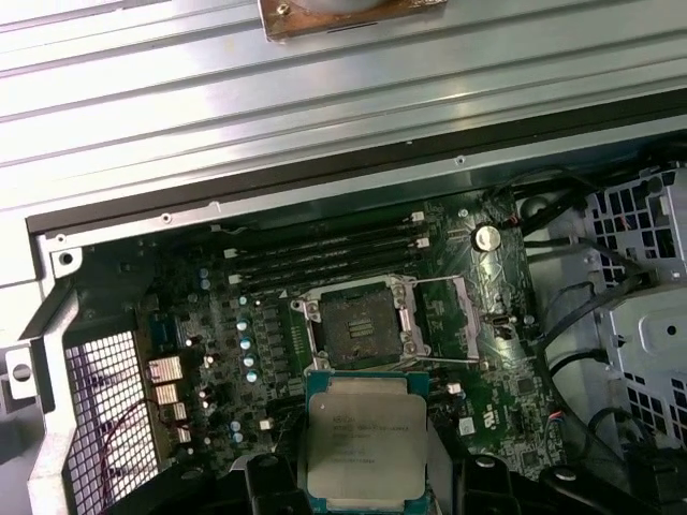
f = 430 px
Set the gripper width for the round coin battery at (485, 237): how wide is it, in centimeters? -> Around 2.4 cm
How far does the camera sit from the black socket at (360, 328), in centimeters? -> Around 34.2 cm
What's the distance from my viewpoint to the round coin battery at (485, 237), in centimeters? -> Around 34.1 cm
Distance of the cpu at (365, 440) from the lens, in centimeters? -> Around 15.3 cm
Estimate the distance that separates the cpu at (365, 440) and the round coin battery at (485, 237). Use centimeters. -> Around 23.2 cm
